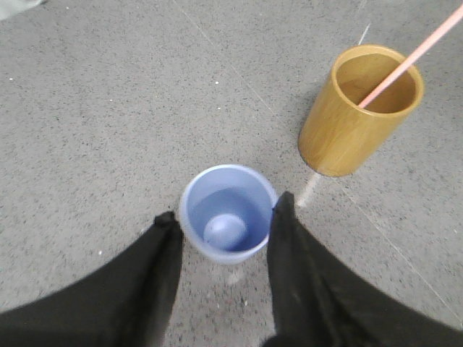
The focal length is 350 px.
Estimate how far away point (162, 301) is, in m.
0.092
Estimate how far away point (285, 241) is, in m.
0.104
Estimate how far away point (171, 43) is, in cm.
49.2
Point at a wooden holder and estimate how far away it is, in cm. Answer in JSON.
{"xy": [341, 133], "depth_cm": 33.7}
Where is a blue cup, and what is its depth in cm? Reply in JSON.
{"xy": [227, 202], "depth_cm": 35.7}
